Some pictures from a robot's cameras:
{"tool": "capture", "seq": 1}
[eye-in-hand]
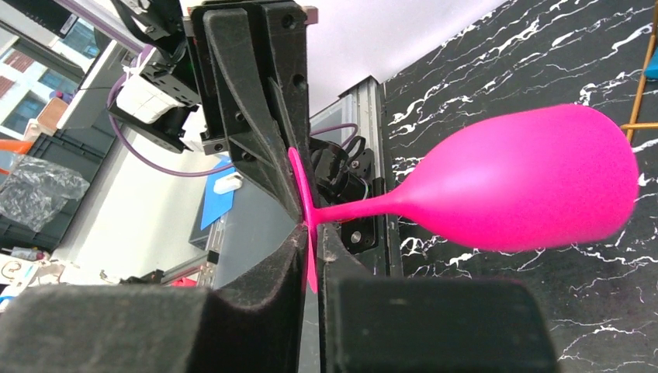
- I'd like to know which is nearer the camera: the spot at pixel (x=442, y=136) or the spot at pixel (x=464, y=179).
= spot at pixel (x=464, y=179)
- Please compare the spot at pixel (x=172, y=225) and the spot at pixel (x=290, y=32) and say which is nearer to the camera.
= spot at pixel (x=290, y=32)
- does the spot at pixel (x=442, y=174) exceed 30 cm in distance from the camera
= no
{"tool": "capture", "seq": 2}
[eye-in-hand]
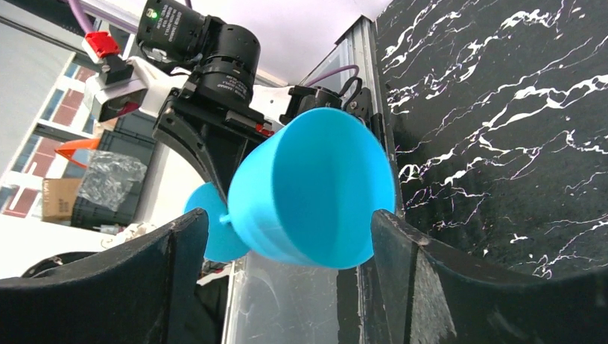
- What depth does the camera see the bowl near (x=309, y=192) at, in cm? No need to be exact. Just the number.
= 15
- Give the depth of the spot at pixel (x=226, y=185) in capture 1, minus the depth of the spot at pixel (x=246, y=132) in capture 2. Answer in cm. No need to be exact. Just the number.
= 66
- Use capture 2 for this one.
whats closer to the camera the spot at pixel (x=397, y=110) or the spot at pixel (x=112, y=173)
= spot at pixel (x=397, y=110)
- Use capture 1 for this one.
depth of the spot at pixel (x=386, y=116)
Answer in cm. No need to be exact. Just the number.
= 64
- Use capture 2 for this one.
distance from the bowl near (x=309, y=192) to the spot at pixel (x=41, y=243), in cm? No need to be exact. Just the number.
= 233
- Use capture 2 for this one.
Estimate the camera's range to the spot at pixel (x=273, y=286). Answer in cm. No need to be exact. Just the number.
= 68
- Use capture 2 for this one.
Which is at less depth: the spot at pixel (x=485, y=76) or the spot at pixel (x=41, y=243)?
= spot at pixel (x=485, y=76)
